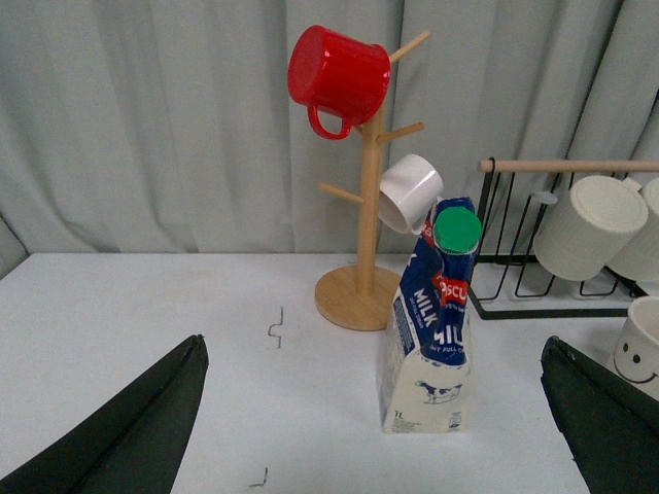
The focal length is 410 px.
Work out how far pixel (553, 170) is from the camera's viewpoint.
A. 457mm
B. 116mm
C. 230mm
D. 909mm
A
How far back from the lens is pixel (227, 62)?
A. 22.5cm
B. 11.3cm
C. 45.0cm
C
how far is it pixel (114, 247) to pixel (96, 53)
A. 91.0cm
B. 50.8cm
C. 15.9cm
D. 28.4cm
D
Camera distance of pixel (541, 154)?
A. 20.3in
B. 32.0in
A
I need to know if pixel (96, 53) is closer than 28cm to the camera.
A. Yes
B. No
B
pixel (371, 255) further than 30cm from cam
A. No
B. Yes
B
